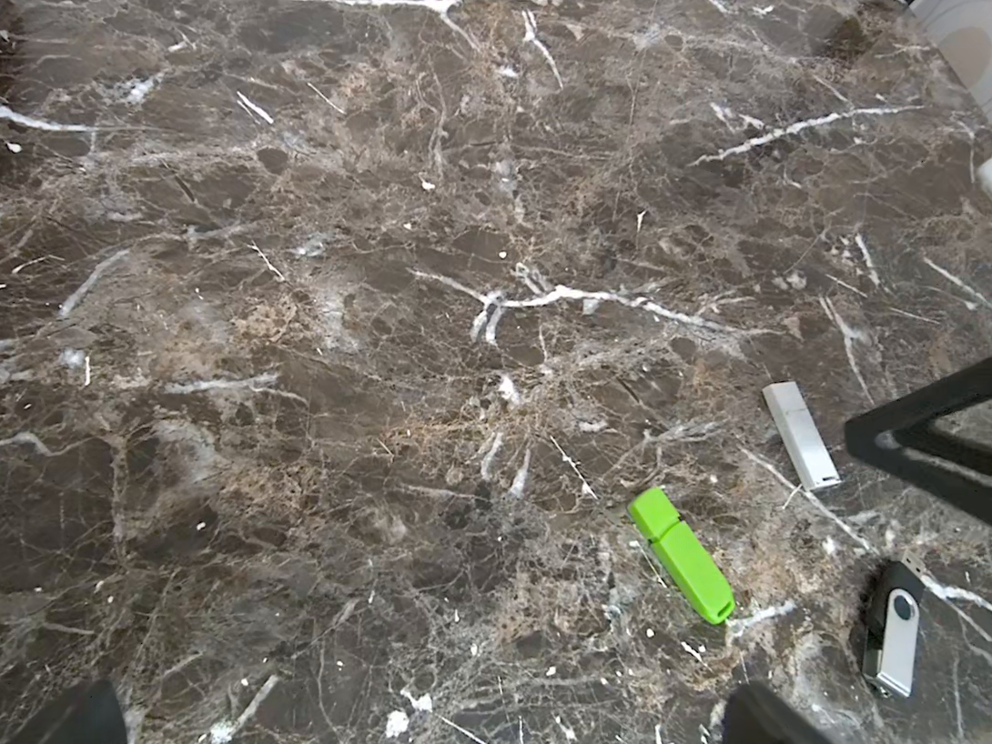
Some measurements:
Tapping the black drive at (892, 629) on its right edge sends it which way, away from the centre or toward the centre of the image?
[a] toward the centre
[b] away from the centre
[a] toward the centre

If this photo were rotated 90 degrees clockwise, would the green drive at (681, 554) end up above or below the black drive at (892, 629)?
[a] above
[b] below
[a] above

